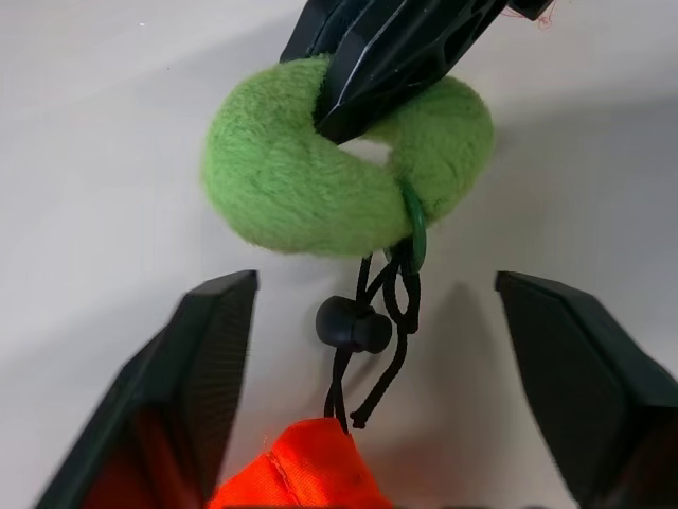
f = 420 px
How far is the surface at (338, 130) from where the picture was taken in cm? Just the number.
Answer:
10.1
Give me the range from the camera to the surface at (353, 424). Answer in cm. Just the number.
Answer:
10.5
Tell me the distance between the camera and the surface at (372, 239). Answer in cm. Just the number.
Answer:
8.7
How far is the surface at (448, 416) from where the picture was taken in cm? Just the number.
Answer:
10.1
